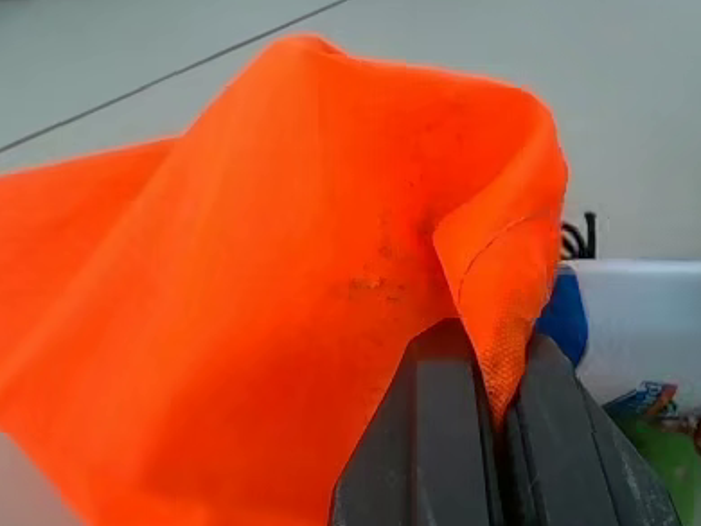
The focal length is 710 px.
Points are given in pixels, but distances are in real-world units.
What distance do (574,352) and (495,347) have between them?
0.077 metres

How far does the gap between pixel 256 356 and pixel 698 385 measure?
4.24 inches

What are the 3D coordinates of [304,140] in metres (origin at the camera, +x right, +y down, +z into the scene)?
(-0.007, -0.018, 0.109)

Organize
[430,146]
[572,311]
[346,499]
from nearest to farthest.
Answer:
[346,499] < [430,146] < [572,311]

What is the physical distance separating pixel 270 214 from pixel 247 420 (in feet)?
0.105

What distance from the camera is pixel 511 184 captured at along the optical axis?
0.308 feet

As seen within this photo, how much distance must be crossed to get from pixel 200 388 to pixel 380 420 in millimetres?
47

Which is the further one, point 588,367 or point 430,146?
point 588,367

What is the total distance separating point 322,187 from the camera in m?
0.108

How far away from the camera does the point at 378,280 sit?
105 millimetres

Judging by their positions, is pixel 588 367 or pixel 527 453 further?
pixel 588 367

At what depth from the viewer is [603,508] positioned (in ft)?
0.199

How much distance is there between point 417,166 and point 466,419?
0.157 ft

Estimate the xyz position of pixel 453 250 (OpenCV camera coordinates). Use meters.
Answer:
(0.013, -0.002, 0.092)

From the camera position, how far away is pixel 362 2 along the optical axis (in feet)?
1.181

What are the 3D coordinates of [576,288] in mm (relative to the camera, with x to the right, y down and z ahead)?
(49, 5, 150)

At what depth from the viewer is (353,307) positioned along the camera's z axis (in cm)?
10.6

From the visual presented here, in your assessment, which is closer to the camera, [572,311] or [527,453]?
[527,453]

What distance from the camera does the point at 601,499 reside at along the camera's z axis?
0.061 m

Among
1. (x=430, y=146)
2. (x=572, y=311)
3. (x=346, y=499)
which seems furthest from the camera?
(x=572, y=311)

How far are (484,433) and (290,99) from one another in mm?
63

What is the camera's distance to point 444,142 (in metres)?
0.105

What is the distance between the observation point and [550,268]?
8.9 cm
